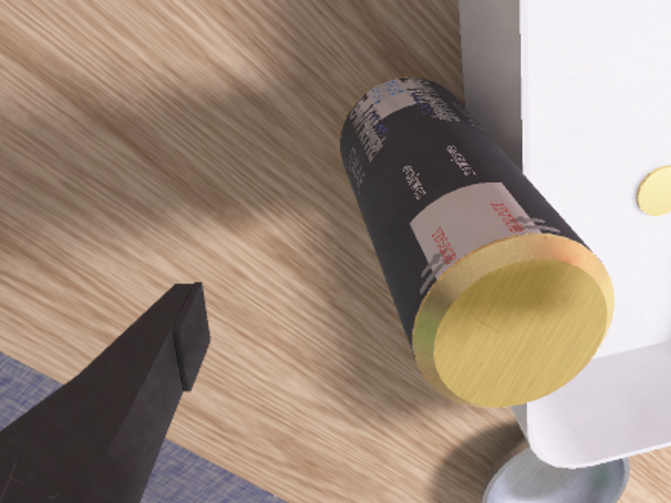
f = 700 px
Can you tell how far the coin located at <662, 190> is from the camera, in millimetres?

309

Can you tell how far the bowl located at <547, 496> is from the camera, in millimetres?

407

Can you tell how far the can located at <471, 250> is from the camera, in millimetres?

161

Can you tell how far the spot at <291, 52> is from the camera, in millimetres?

260

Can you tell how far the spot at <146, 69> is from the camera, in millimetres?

257

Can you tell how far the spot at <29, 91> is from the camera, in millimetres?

256

